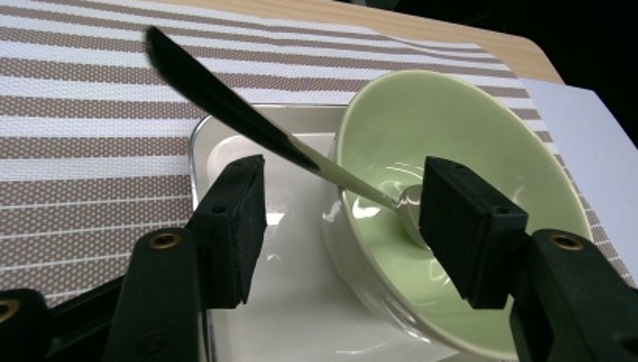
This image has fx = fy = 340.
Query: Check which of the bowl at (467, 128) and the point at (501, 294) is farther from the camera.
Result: the bowl at (467, 128)
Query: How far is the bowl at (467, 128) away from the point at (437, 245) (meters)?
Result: about 0.099 meters
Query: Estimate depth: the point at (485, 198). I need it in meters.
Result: about 0.083 meters
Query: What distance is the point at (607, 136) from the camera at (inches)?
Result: about 13.0 inches
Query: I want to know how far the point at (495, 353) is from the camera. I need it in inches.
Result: about 4.0 inches
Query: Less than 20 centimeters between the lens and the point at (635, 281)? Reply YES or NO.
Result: NO
